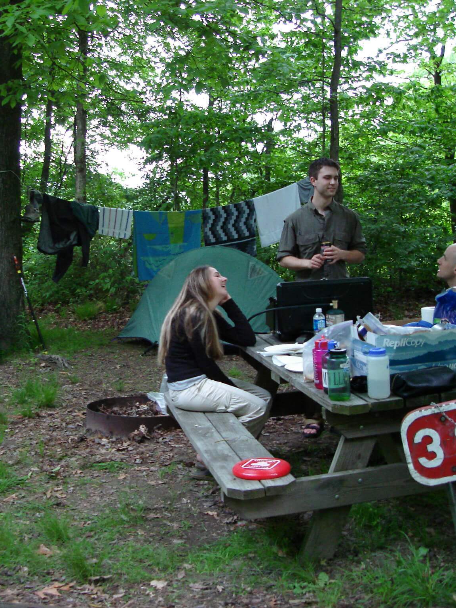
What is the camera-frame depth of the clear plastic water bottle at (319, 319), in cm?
356.4
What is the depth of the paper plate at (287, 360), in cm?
337.1
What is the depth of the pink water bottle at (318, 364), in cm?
283.6
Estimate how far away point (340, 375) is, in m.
2.643
